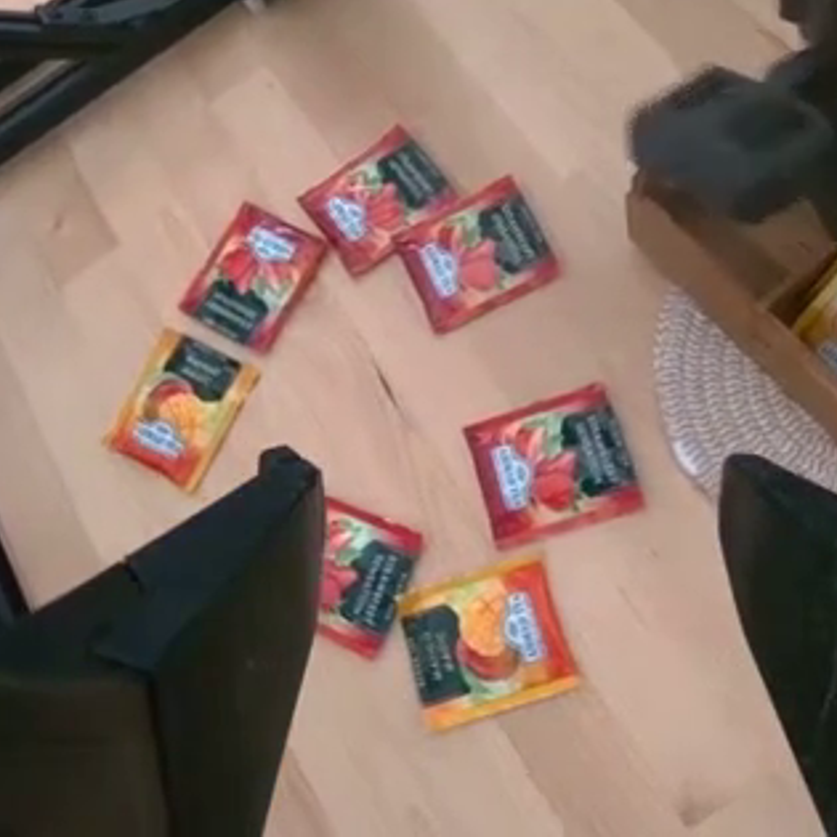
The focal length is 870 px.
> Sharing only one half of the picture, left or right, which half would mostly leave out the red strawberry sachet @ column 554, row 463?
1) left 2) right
1
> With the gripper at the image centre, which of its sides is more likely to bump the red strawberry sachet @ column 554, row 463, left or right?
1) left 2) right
2
